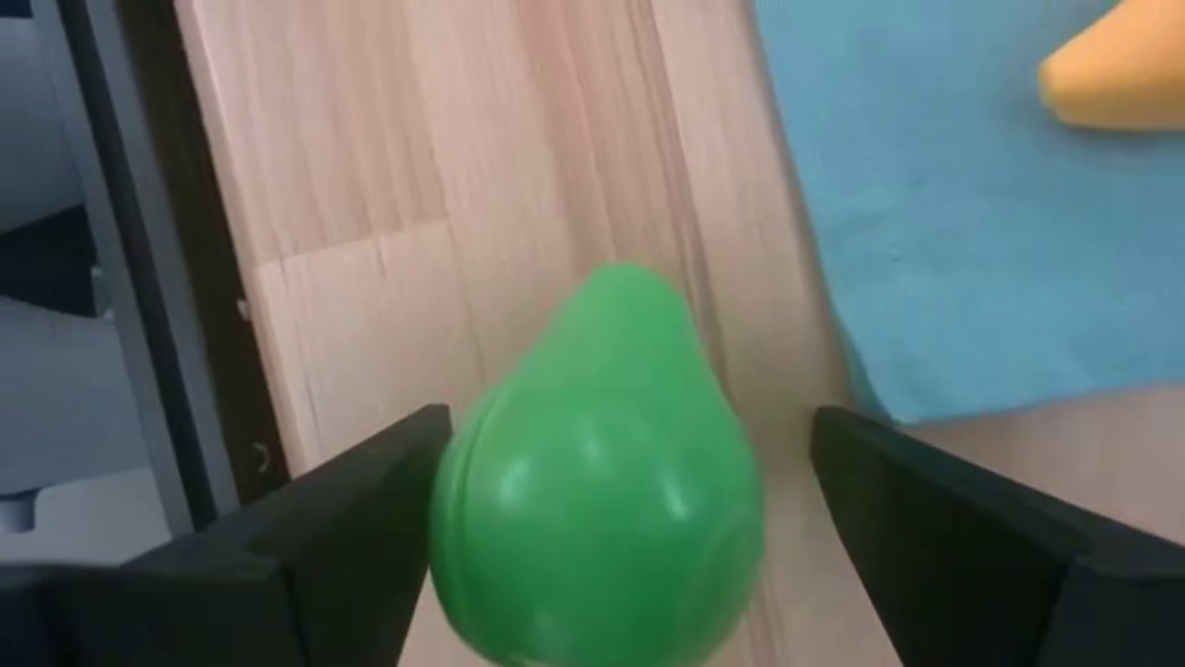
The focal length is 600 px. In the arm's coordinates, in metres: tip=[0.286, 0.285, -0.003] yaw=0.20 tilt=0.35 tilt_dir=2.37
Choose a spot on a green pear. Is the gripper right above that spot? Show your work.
Green pear: pixel (598, 499)
Where the gripper would land: (648, 433)
Error right in the picture ≈ -0.003 m
Error up in the picture ≈ 0.000 m
Picture right, in the arm's axes = (cos(yaw), sin(yaw)) = (cos(0.20), sin(0.20)) = (0.980, 0.199)
Picture up, in the arm's axes = (-sin(yaw), cos(yaw)) = (-0.199, 0.980)
Move = error right × picture right + error up × picture up = -0.003 × (0.980, 0.199) + 0.000 × (-0.199, 0.980) = (-0.003, -0.001) m
Target = tip + move = (0.286, 0.285) + (-0.003, -0.001) = (0.283, 0.284) m
Length of the move = √((-0.003)² + (-0.001)²) = 0.003 m
Lined up (within 0.02 m)? 0.003 < 0.02, so yes
